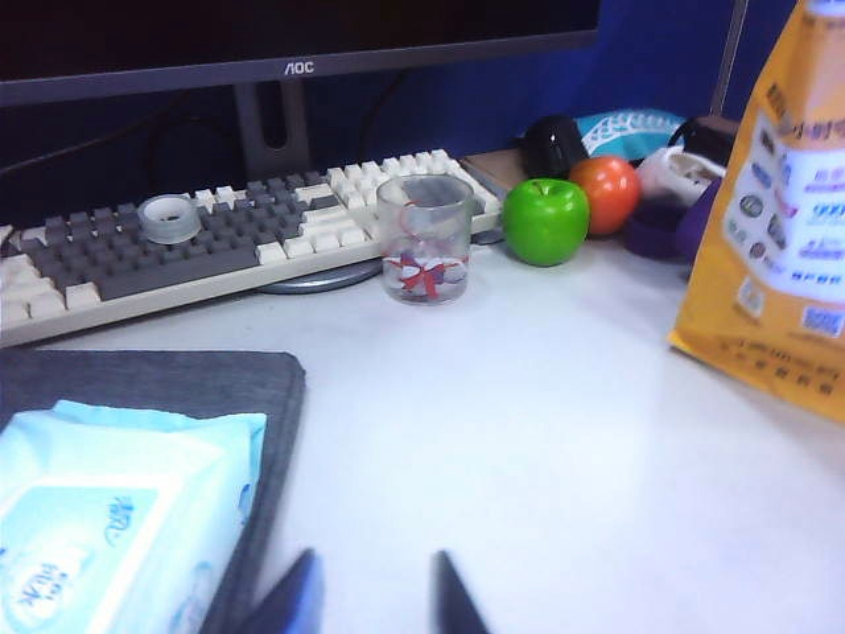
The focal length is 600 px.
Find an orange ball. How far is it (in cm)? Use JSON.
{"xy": [608, 192], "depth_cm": 57.1}
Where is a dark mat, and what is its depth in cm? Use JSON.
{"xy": [160, 385], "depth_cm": 37.9}
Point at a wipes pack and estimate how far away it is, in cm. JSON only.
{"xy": [107, 517], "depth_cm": 24.1}
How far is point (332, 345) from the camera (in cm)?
45.7
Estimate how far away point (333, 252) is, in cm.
51.9
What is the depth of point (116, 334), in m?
0.470
